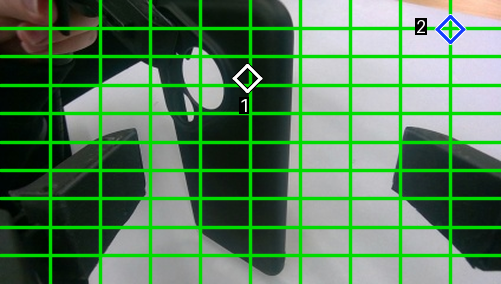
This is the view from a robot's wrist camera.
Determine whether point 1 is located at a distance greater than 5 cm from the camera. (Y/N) Y
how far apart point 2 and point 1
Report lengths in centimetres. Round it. Close to 32 cm.
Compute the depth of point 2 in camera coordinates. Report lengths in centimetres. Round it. Roughly 30 cm.
